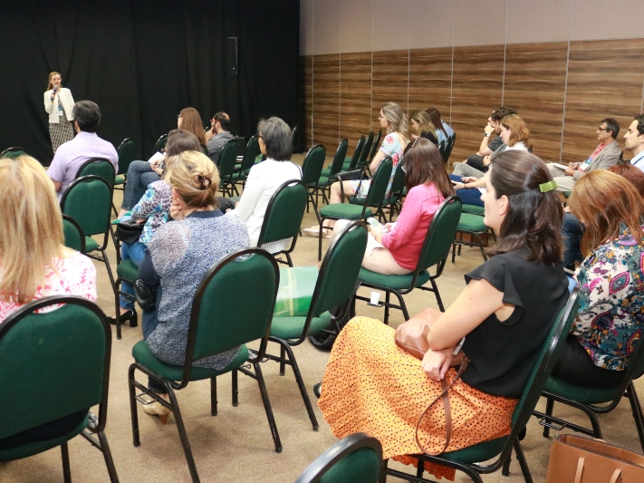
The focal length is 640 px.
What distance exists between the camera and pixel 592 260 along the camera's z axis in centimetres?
234

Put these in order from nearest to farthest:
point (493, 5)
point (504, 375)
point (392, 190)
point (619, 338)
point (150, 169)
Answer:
point (504, 375) < point (619, 338) < point (150, 169) < point (392, 190) < point (493, 5)

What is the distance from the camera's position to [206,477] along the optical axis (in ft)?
7.77

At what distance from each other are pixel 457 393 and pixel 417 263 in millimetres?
1502

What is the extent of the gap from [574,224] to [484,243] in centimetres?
218

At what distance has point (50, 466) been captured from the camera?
7.90ft

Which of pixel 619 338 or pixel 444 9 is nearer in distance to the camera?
pixel 619 338

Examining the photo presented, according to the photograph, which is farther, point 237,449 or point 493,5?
point 493,5

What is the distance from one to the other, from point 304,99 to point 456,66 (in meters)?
4.33

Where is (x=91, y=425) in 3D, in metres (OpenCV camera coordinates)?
(-0.72, 0.58, 2.00)

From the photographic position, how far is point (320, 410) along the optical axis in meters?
2.88

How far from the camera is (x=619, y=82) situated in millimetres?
7191

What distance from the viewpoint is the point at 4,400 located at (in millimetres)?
1620

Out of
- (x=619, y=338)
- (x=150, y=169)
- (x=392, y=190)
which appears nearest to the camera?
(x=619, y=338)

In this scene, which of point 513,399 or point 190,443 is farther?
point 190,443

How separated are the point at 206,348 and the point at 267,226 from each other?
5.07 ft

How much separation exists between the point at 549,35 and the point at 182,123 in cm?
481

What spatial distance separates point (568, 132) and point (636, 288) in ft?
20.0

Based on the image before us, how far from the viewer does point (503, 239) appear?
1.93m

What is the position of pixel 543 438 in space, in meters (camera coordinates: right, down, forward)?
(0.92, 0.82, 2.70)

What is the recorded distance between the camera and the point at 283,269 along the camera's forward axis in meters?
3.03

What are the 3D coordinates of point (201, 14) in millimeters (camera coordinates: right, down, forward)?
(-2178, -4110, 11570)

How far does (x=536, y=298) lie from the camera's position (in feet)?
5.94
